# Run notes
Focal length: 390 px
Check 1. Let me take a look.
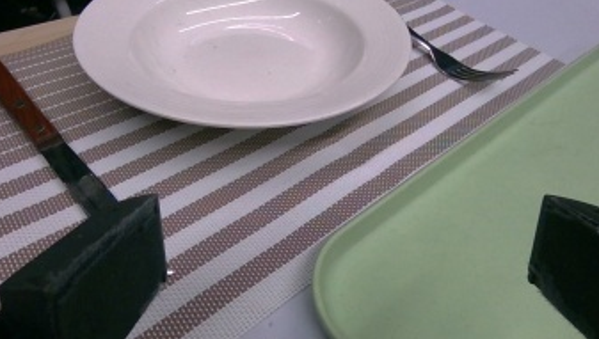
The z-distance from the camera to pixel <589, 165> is twenty-three centimetres.
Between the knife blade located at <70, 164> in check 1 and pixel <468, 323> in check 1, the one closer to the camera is pixel <468, 323> in check 1.
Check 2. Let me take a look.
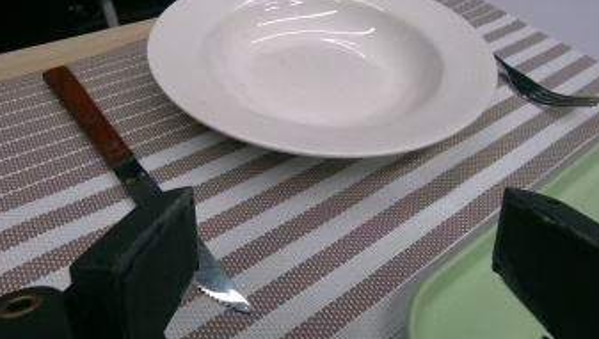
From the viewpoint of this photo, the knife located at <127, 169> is twenty centimetres away.
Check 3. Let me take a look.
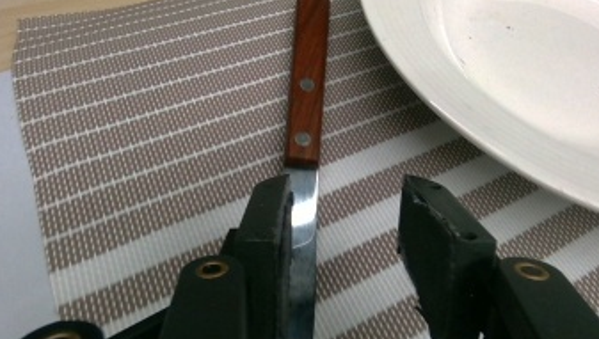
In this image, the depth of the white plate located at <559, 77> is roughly seventeen centimetres.
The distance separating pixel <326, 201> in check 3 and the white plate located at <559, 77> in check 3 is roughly thirteen centimetres.
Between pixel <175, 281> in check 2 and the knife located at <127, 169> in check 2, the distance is fourteen centimetres.
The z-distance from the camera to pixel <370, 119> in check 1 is twenty-five centimetres.
